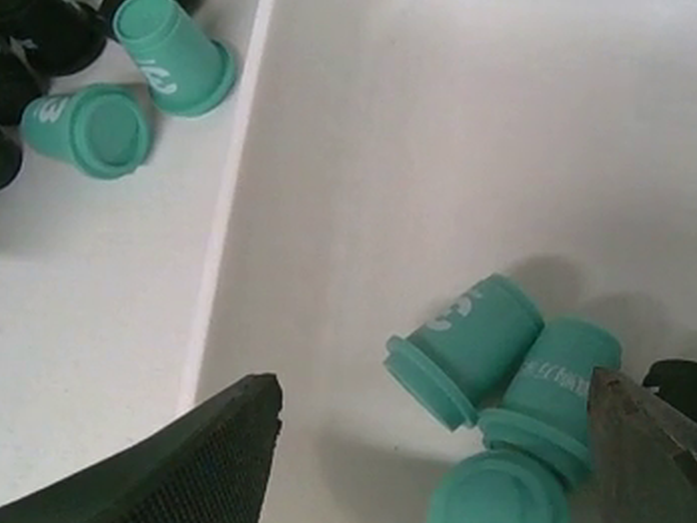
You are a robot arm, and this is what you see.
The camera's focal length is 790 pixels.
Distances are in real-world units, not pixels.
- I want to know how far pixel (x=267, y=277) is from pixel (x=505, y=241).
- Looks like 3.2 inches.
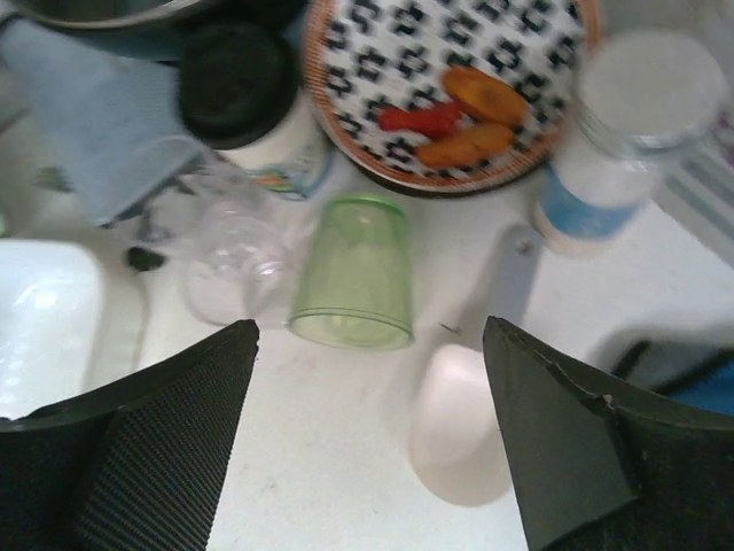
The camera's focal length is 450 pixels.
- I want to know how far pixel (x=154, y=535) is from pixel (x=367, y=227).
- Looks like 9.3 inches.
